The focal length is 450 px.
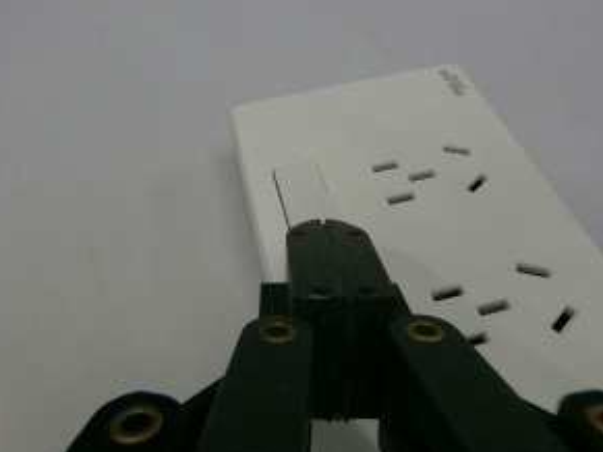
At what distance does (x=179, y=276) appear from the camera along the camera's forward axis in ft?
0.47

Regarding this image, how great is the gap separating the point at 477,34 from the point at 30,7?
244 mm

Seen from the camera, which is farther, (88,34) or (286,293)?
(88,34)

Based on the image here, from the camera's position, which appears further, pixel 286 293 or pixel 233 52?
pixel 233 52

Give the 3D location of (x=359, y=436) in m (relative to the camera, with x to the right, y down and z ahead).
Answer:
(0.013, 0.046, 0.098)

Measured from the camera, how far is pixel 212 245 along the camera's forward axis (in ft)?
0.50

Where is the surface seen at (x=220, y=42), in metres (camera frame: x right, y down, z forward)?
(-0.040, -0.091, 0.222)

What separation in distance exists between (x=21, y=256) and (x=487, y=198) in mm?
152

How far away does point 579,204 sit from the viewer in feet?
0.52

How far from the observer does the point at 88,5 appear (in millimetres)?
249

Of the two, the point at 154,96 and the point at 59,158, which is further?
the point at 154,96

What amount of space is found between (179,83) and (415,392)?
0.18 m

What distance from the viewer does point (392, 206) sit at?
128 millimetres

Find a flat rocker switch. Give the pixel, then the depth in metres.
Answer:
(297, 189), 0.133 metres

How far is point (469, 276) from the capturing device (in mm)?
115

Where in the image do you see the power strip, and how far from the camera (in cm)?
(475, 231), 12.3 cm

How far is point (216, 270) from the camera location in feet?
0.48

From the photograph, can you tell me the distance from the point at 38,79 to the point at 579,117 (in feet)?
0.78

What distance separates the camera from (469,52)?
0.685 feet
